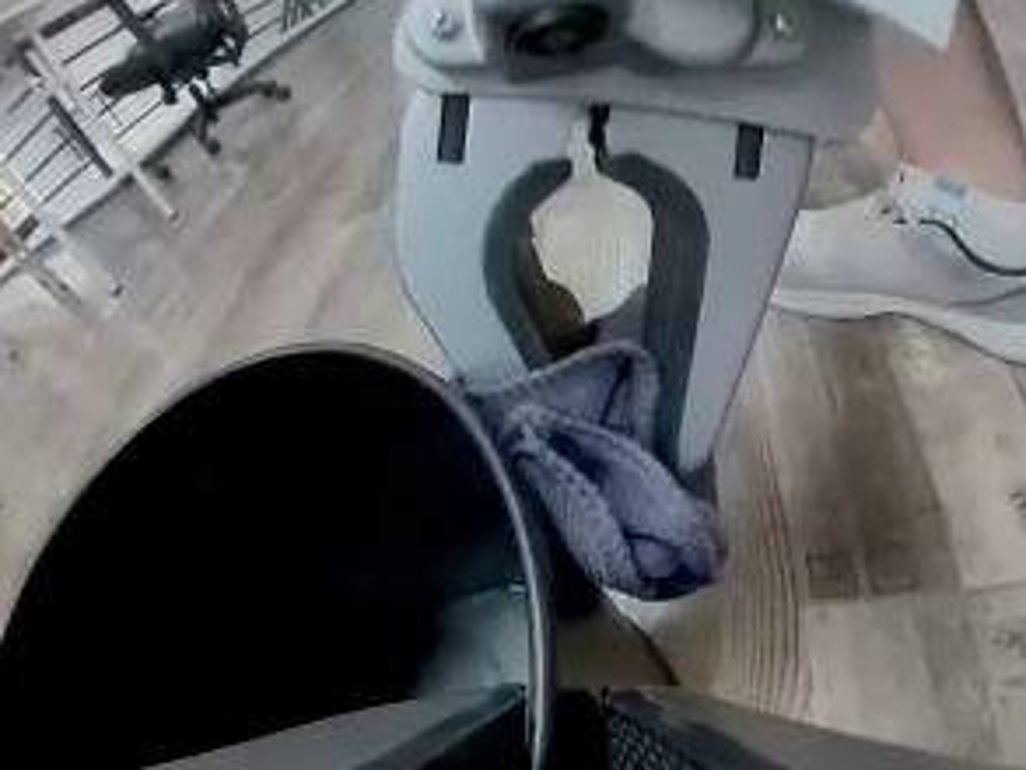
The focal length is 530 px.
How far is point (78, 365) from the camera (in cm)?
97.6
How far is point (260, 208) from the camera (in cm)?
104.2
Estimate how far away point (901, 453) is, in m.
0.337
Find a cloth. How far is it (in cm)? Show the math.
Location: (607, 495)
Edges: (553, 364), (652, 600)
Size in pixels = sqrt((652 - 553)^2 + (600 - 364)^2) = 256 px
Actual size ≈ 6.5 cm
Depth = focal length * actual size / size in pixels = 530 * 6.5 / 256 = 13.5 cm
